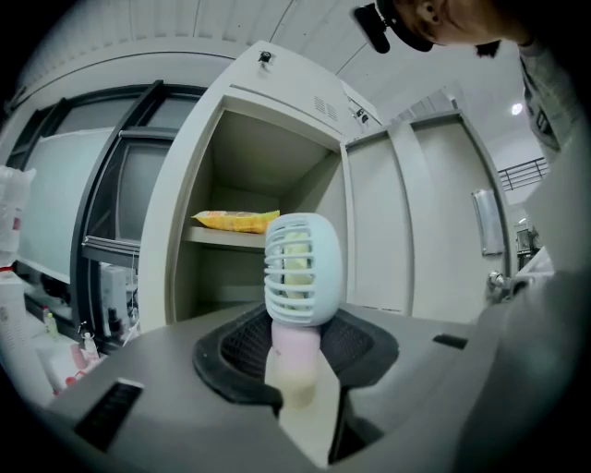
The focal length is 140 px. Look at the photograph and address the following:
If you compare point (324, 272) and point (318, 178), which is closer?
point (324, 272)

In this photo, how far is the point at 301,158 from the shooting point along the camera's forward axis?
0.354m

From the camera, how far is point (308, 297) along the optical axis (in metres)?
0.068

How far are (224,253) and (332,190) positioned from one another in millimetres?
439

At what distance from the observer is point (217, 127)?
9.09 inches

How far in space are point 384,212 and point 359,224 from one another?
1.88 inches

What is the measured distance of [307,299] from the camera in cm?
6.7

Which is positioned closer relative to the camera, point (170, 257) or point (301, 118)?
point (170, 257)

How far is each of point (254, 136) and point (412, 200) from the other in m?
0.330

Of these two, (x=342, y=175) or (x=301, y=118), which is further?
(x=342, y=175)

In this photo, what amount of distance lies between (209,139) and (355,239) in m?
0.281

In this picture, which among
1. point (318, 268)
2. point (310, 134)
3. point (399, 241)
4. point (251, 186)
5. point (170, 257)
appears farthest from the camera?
point (251, 186)

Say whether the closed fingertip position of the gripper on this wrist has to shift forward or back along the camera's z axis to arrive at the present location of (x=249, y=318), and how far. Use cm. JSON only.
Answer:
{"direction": "back", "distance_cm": 3.6}

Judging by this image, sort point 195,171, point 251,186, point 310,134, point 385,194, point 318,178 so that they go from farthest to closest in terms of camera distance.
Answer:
point 251,186 → point 318,178 → point 310,134 → point 385,194 → point 195,171

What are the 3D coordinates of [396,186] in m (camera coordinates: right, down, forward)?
(0.164, -0.080, 0.190)

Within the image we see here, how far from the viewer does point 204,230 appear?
17.3 cm

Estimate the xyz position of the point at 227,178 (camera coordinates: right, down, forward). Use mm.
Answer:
(-243, -205, 454)

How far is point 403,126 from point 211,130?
32.0 cm

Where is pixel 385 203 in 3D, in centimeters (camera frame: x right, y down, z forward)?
(14.8, -5.2, 20.2)

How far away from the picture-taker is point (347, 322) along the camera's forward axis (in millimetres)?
69

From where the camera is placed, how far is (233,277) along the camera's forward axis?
1.641 feet

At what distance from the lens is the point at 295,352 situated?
8.1 cm

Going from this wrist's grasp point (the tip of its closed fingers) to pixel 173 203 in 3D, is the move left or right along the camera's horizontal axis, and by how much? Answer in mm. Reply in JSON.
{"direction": "left", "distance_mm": 132}

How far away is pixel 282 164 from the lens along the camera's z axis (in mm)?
384

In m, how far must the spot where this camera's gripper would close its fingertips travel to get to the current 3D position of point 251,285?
0.480

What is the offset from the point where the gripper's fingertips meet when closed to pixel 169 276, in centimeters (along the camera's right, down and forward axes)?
(-13.7, -1.1, 0.1)

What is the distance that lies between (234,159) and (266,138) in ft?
0.433
